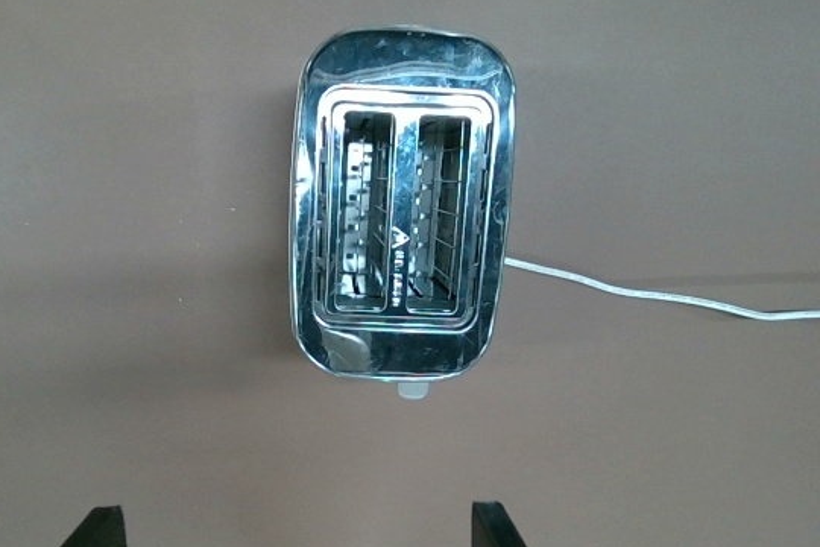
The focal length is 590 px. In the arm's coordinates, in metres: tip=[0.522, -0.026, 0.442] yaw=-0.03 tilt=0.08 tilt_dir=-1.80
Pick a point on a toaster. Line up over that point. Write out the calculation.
Toaster: pixel (403, 230)
Where the gripper would land: (324, 312)
Offset right in the image ≈ 0.057 m
Offset up in the image ≈ 0.057 m
Image right, in the arm's axes = (cos(yaw), sin(yaw)) = (cos(-0.03), sin(-0.03)) = (1.000, -0.030)
Image up, in the arm's axes = (-sin(yaw), cos(yaw)) = (0.030, 1.000)
Move = offset right × image right + offset up × image up = 0.057 × (1.000, -0.030) + 0.057 × (0.030, 1.000) = (0.059, 0.055) m
New position = tip + move = (0.522, -0.026) + (0.059, 0.055) = (0.581, 0.029) m
Distance to move = √(0.059² + 0.055²) = 0.081 m
Already lined up (within 0.02 m)? 0.081 ≥ 0.02, so no
